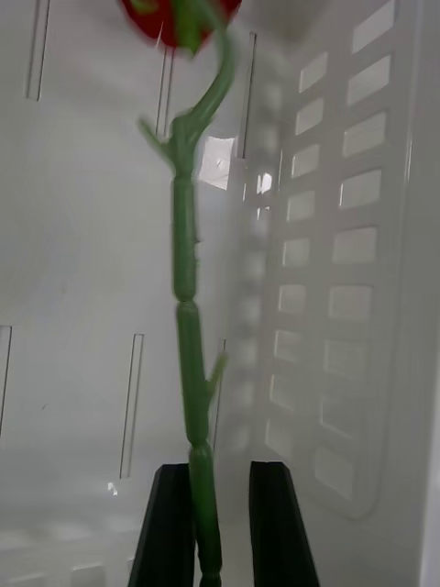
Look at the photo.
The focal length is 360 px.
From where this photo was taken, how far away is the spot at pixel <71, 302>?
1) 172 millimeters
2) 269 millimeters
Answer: 1)
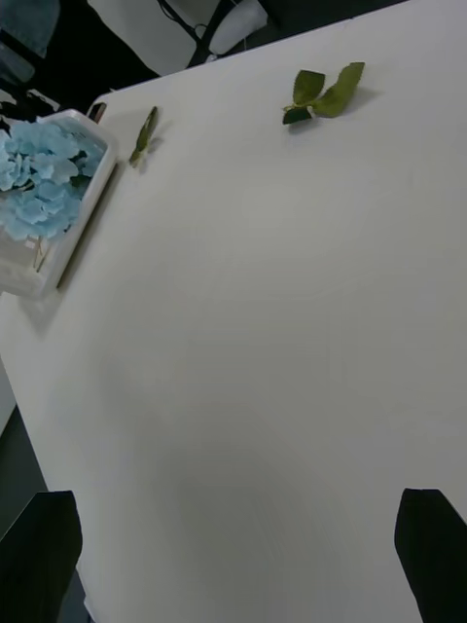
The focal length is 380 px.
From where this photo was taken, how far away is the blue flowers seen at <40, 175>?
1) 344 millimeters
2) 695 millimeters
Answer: 2)
